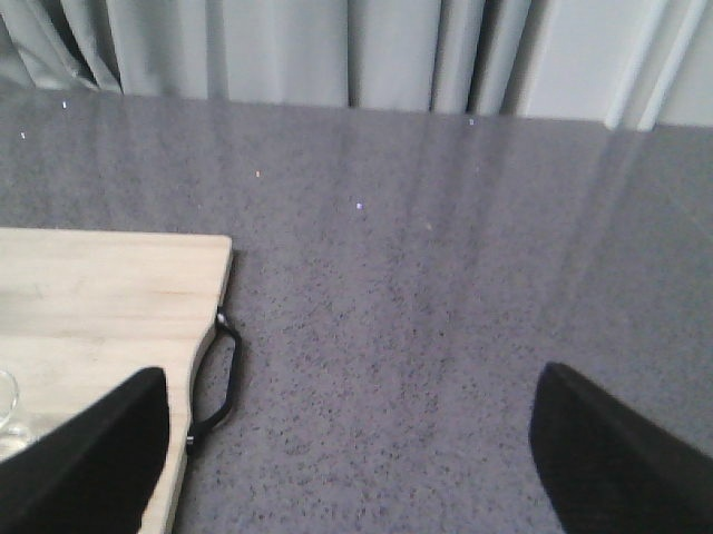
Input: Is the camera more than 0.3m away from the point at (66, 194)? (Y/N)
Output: Y
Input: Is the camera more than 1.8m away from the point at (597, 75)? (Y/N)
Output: N
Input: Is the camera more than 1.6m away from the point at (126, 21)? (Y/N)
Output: N
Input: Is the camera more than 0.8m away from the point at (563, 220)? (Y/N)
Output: N
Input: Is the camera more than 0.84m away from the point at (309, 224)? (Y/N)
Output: N
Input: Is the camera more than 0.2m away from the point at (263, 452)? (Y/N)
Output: Y
